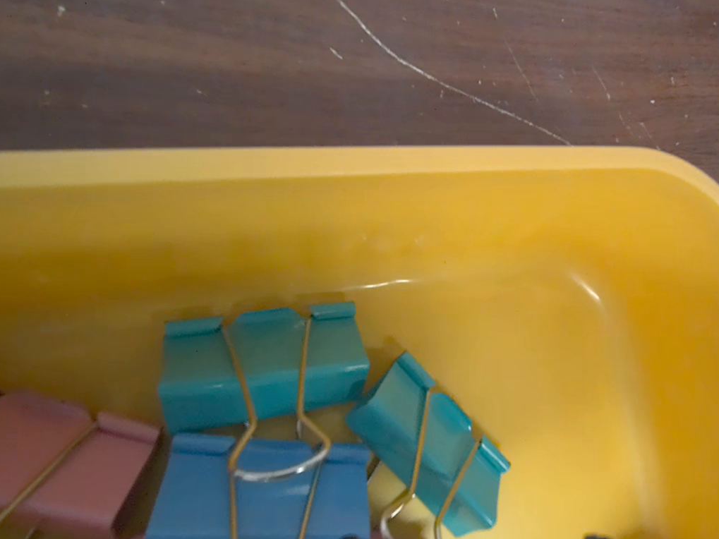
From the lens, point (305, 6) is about 17.7 centimeters away.
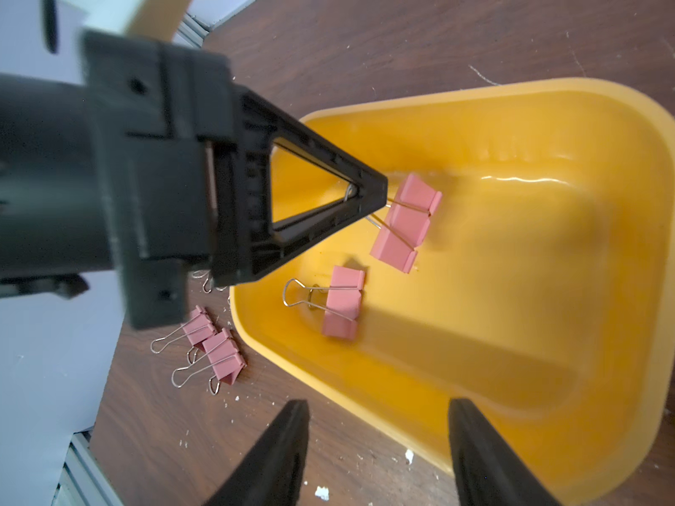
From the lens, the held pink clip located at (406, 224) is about 17.5 centimeters away.
